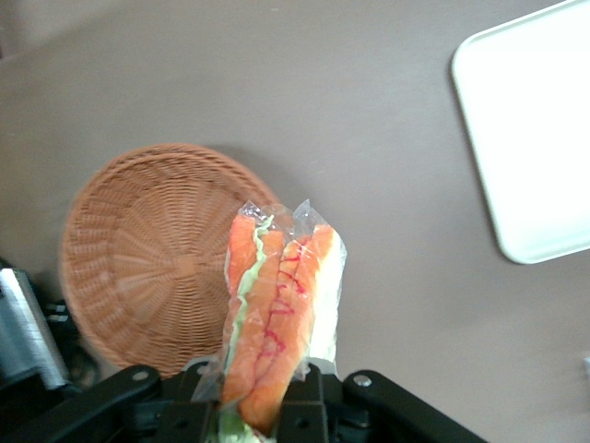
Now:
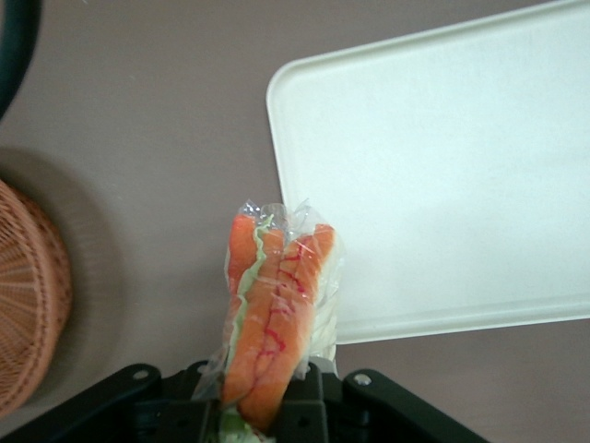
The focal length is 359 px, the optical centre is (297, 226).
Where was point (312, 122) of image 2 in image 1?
[489, 81]
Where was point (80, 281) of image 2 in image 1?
hidden
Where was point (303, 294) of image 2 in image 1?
moved
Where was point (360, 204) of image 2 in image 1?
[538, 143]
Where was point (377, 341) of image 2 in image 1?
[562, 256]
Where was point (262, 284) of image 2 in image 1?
moved
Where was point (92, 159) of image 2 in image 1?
[292, 141]
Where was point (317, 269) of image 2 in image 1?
moved
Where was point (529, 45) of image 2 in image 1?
out of view
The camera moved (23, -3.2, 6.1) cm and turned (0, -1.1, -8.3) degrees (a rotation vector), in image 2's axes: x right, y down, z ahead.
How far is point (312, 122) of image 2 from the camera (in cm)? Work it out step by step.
Match in image 1: (489, 81)
Lens distortion: small
Corrected for the turn = (489, 81) rotated by (0, 1.1, 8.3) degrees = (517, 109)
Shift in x = 517 - 312 = 205 px
Pixels from centre = 517 - 297 = 220 px
Depth = (focal length * move right - pixels from centre * move ahead) / shift = (359 * 23 - 220 * 6.1) / 205 = (8257 - 1342) / 205 = 6915 / 205 = 33.7 cm
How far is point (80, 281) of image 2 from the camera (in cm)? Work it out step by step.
Match in image 1: hidden, so can't triangulate
Depth by eye ≈ 38.6 cm
